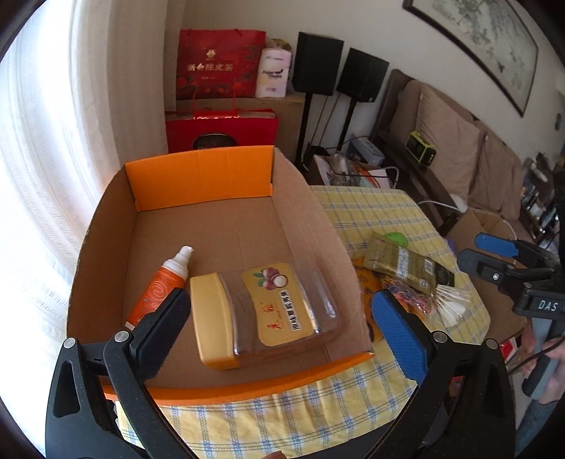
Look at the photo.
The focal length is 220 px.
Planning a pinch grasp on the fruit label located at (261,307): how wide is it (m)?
It measures about 0.045 meters.
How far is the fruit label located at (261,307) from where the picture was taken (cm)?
Maybe 17.6 centimeters.
